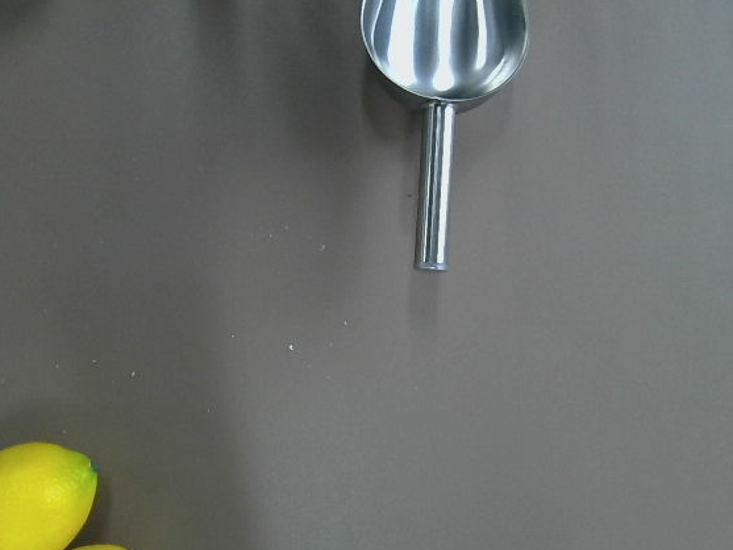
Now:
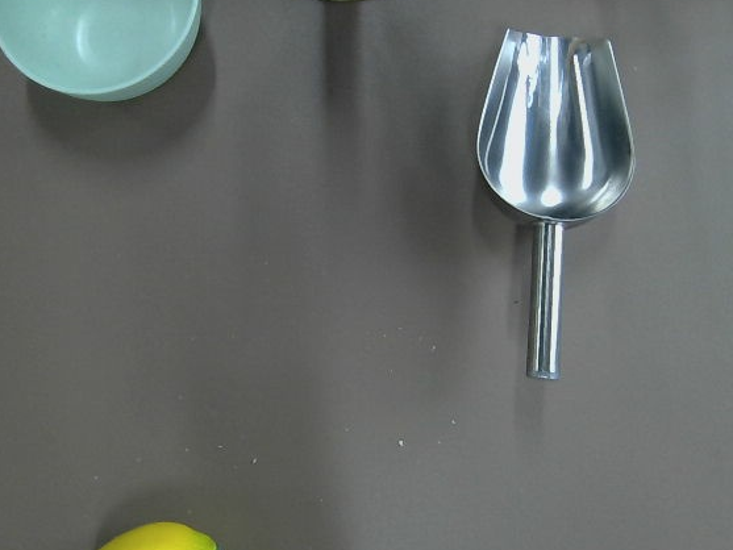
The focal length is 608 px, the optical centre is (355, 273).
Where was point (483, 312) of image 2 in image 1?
[375, 207]
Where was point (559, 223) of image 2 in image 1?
[450, 104]
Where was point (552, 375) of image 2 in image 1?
[439, 266]
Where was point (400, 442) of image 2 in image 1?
[290, 346]
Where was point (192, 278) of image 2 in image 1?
[51, 177]
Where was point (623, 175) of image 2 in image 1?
[517, 52]
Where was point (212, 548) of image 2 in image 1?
[86, 465]
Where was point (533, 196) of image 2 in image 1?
[424, 78]
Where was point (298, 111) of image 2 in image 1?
out of view
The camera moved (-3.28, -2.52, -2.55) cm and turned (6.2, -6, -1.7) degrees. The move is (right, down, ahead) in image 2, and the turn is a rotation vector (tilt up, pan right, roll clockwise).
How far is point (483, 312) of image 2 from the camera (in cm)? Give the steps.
Match in image 1: (375, 207)
Lens distortion: small
With the camera's turn undone = (375, 207) rotated by (-6.2, 6, 1.7) degrees = (440, 274)
Parallax in x = 440 - 483 = -43 px
Pixels from centre = 440 - 355 = 85 px
Depth = (focal length × move right - pixels from centre × move ahead) / parallax = (608 × (-3.28) - 85 × (-2.55)) / (-43) = (-1994.24 - (-216.75)) / (-43) = -1777.49 / (-43) = 41.3 cm
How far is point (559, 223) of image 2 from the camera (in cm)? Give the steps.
Match in image 1: (450, 104)
Lens distortion: small
With the camera's turn undone = (450, 104) rotated by (-6.2, 6, 1.7) degrees = (518, 174)
Parallax in y = 174 - 223 = -49 px
Pixels from centre = 174 - 273 = -99 px
Depth = (focal length × move down - pixels from centre × move ahead) / parallax = (608 × (-2.52) - (-99) × (-2.55)) / (-49) = (-1532.16 - 252.45) / (-49) = -1784.61 / (-49) = 36.4 cm
